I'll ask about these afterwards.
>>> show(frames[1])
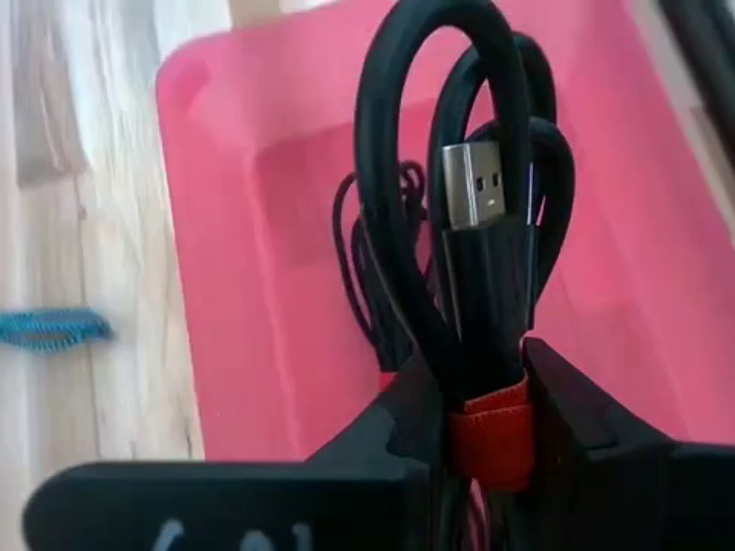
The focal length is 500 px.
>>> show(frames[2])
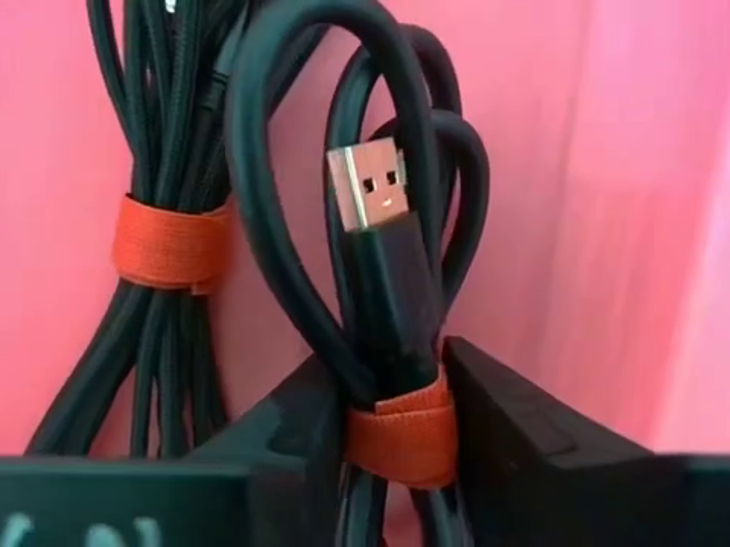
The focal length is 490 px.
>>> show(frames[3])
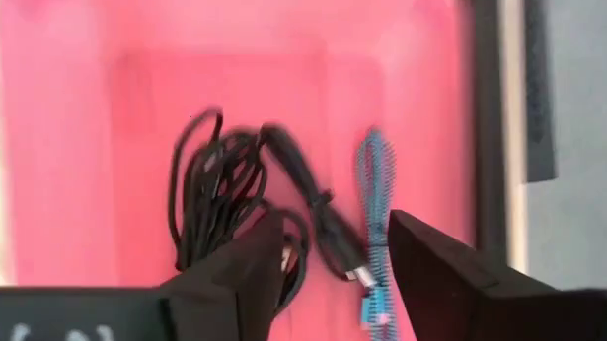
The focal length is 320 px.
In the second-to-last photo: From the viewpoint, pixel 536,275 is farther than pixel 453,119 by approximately 1.1 inches.
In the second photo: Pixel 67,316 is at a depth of 4.5 inches.
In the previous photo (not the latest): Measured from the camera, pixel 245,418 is 2.6 inches away.
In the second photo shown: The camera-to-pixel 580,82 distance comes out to 4.7 inches.
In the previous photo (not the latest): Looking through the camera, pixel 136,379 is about 3.9 inches away.
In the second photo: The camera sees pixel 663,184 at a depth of 4.8 inches.
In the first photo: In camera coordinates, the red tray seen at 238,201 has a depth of 10.7 inches.
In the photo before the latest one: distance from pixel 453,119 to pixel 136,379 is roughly 3.3 inches
